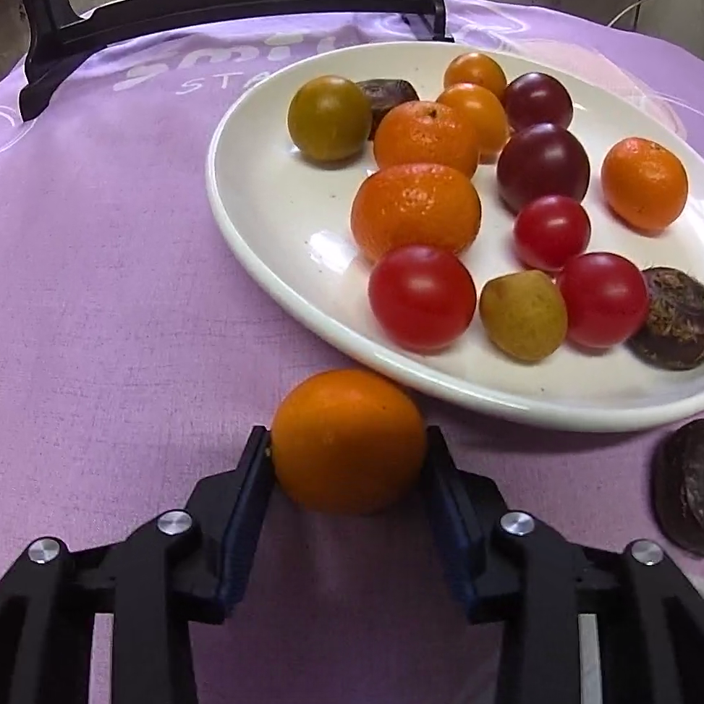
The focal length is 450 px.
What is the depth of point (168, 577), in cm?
6.4
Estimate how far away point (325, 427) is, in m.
0.10
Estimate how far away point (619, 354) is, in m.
0.13
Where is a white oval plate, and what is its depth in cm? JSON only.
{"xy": [273, 192], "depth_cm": 17.3}
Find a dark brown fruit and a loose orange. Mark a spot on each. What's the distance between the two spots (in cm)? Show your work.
Dark brown fruit: pixel (701, 486), depth ≈ 9.5 cm
Loose orange: pixel (349, 439), depth ≈ 9.7 cm
Difference across the image ≈ 10.8 cm
Depth difference = 9.7 - 9.5 = 0.2 cm
Straight-line distance = √(difference across the image² + depth difference²) = √(10.8² + 0.2²) = 10.8 cm
